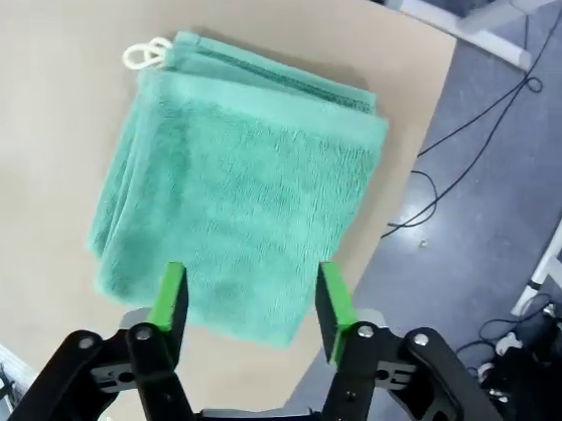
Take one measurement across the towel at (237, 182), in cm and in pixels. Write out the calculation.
Physical size: about 20.3 cm
Edges: (193, 322), (276, 61)
Apparent size = sqrt((276 - 193)^2 + (322 - 61)^2) = 274 px
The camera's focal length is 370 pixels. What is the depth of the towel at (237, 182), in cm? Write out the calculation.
Distance from the camera = focal length * physical size / apparent size = 370 * 20.3 / 274 = 27.4 cm
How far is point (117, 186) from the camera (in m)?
0.264
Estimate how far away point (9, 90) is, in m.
0.341
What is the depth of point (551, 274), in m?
0.925
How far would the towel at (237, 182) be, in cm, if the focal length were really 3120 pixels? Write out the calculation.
Distance from the camera = focal length * physical size / apparent size = 3120 * 20.3 / 274 = 231.2 cm
